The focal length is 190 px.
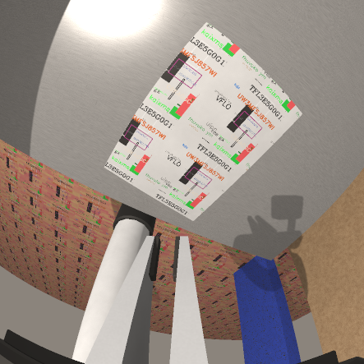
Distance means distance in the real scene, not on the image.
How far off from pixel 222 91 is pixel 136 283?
10.81 inches

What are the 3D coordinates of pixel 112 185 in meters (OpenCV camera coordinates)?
(-0.136, 0.006, 0.361)

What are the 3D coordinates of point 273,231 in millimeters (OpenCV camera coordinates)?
(214, 116, 411)

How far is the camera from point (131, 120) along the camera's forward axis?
0.961 feet

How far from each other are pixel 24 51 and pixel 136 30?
0.23 m

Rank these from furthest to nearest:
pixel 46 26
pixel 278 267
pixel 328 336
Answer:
pixel 278 267, pixel 328 336, pixel 46 26

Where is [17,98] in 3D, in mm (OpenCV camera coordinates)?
(-328, -167, 263)

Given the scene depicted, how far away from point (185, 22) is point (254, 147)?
227 mm

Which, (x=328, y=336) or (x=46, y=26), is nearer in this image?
(x=46, y=26)

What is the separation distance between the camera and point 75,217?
1.59 m

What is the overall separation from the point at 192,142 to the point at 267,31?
0.22 meters

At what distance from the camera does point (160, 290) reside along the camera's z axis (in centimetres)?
223.0

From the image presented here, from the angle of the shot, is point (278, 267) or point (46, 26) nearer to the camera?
point (46, 26)

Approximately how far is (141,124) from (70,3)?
0.843ft

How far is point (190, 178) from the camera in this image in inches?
13.61

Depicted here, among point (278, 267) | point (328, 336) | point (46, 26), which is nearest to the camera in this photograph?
point (46, 26)

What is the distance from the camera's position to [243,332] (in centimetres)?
132.3

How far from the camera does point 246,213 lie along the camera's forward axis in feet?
1.26

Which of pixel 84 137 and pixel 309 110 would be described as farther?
pixel 84 137

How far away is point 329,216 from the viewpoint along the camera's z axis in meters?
0.49

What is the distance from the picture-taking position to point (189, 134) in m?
0.30

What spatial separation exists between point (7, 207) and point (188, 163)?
2.46 m

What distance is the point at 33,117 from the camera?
286 millimetres
